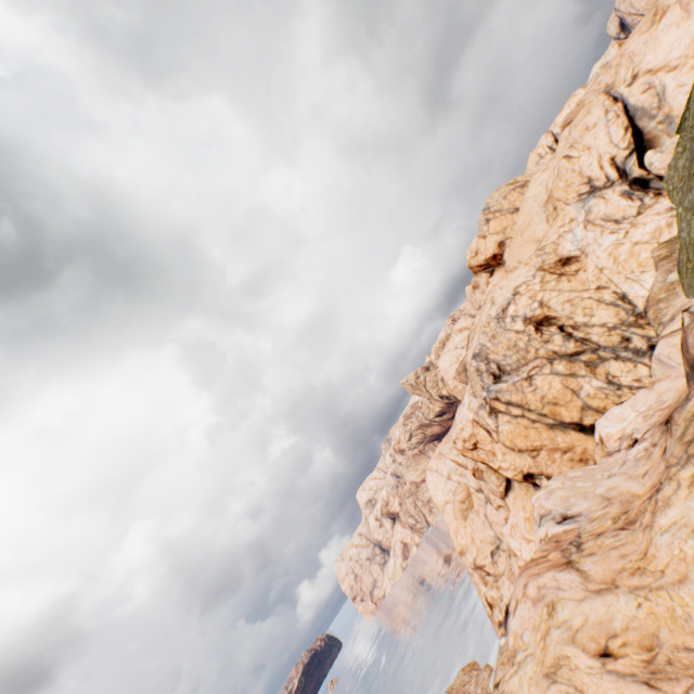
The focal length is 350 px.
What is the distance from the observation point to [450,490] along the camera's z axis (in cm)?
5781

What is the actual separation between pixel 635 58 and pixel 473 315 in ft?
123

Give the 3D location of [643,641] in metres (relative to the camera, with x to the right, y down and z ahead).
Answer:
(8.10, 8.04, 9.48)

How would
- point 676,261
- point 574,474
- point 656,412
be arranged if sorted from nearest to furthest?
point 656,412, point 574,474, point 676,261

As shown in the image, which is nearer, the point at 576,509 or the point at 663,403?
the point at 576,509

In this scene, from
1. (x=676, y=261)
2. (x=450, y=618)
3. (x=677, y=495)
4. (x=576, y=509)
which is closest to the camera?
(x=677, y=495)

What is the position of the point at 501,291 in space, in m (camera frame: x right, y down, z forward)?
(15.29, -5.53, 34.34)

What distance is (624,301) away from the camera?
2753cm

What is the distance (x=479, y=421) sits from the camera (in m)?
35.8

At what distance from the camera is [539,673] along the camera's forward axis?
34.8ft

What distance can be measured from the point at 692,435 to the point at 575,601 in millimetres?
7067

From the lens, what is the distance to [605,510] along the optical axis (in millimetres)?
15055

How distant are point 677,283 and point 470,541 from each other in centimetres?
4805

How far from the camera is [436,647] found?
215 ft

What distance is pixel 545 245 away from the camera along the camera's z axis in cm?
3344

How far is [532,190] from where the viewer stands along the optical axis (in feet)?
130

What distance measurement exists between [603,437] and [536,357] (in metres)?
9.50

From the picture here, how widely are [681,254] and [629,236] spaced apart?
24.7 feet

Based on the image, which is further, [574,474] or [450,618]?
[450,618]

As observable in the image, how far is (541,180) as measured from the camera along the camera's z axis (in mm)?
38812

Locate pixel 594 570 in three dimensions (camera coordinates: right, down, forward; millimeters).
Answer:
(8686, 7850, 12164)

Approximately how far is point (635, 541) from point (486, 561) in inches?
1935
